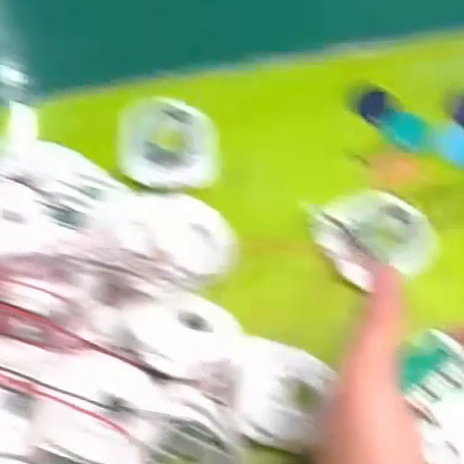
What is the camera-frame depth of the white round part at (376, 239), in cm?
38.9
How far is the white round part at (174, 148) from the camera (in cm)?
41.1
